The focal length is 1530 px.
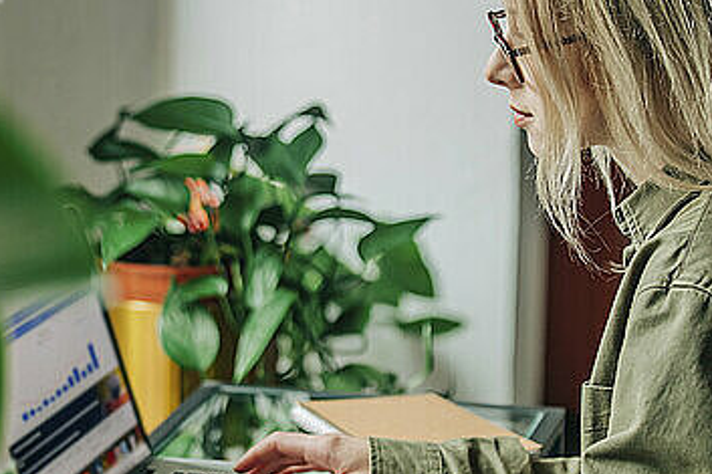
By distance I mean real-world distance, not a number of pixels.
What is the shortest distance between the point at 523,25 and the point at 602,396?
316 mm

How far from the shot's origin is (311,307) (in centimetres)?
230

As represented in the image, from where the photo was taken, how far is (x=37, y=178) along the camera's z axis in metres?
0.47

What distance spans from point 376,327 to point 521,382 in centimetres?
29

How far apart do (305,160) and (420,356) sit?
53cm

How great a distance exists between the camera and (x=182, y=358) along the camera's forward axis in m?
2.14

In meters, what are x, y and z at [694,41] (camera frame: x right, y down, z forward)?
(0.27, -0.15, 1.21)

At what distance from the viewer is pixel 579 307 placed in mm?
2821

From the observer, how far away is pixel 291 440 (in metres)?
1.52

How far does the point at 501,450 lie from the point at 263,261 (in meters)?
0.82

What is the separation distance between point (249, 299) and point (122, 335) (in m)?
0.20

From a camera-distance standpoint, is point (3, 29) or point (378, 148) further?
point (378, 148)

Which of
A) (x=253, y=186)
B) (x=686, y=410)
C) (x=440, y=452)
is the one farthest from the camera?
(x=253, y=186)

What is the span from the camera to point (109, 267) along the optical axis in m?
2.27

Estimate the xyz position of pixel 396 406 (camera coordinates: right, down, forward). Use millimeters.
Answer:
(48, 201, 1810)

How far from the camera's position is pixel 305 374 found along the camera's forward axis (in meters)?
2.36

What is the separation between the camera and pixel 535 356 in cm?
279

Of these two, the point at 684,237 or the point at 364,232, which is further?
the point at 364,232

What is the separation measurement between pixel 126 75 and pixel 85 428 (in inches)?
50.1

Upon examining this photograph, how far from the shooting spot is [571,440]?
2862 millimetres

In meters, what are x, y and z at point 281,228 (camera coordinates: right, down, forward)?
(-0.11, -0.01, 2.31)

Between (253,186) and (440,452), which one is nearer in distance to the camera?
(440,452)

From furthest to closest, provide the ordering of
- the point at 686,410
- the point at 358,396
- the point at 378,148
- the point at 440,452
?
the point at 378,148 > the point at 358,396 > the point at 440,452 > the point at 686,410
